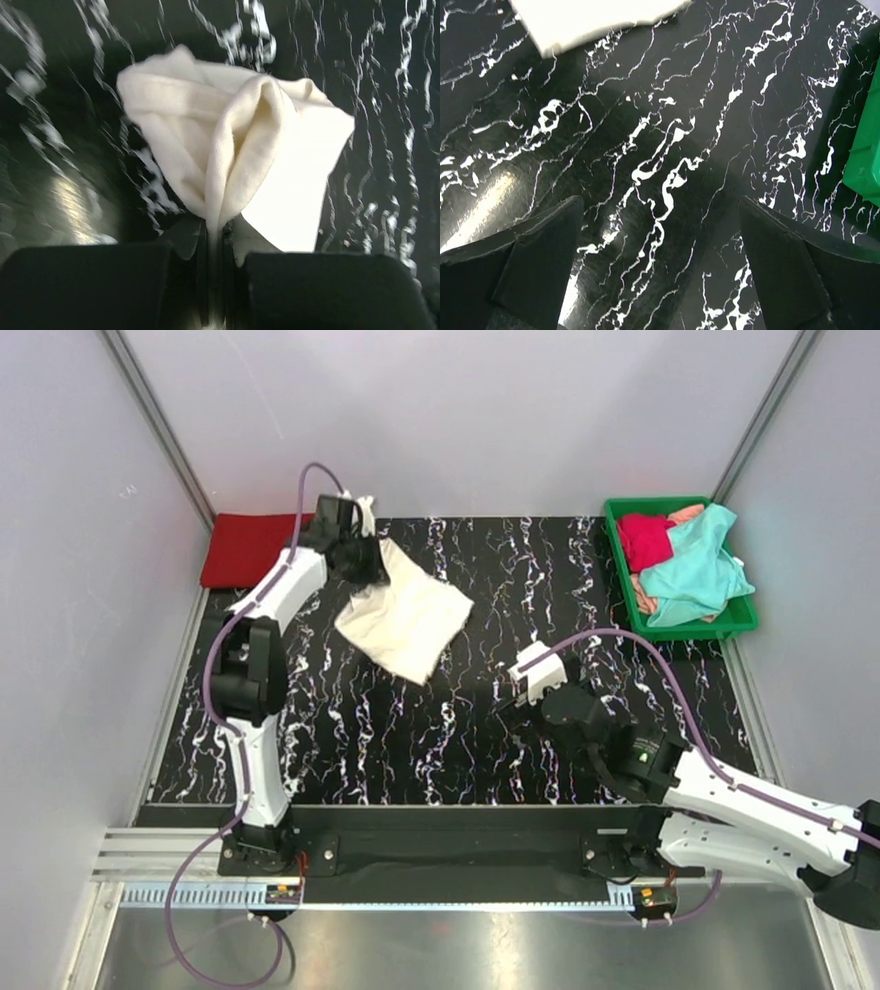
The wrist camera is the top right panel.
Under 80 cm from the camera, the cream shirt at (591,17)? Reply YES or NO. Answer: YES
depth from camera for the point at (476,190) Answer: Its depth is about 28.2 cm.
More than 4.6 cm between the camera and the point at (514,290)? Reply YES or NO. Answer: YES
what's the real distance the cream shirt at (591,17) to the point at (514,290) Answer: Just about 34.0 cm.
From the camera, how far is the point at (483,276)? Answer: Its depth is about 6.7 cm.
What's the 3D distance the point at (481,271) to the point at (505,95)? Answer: About 30.0 cm.
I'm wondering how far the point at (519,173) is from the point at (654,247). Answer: It's about 17.4 cm.
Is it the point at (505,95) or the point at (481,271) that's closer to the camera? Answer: The closer one is the point at (481,271).
